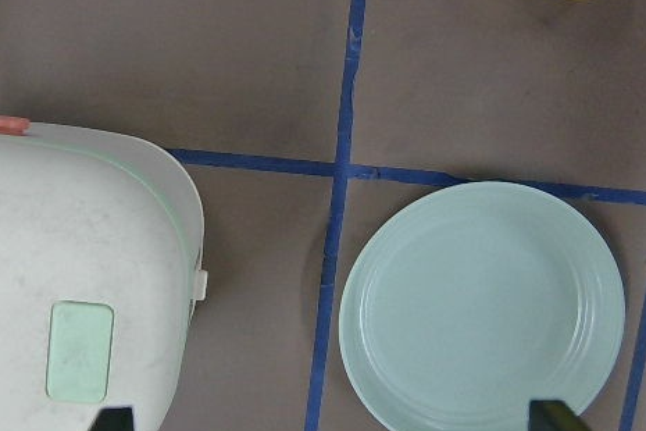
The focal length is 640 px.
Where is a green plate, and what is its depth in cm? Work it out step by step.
Position in the image: (485, 301)
Endpoints: (358, 395), (602, 240)
Size in the image = sqrt((602 - 358)^2 + (395 - 240)^2) = 289 px
Physical size: about 20.3 cm
Depth = focal length * physical size / size in the image = 640 * 20.3 / 289 = 45.0 cm
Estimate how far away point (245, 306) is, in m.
0.466
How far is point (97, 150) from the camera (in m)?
0.305
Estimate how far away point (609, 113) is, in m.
0.453
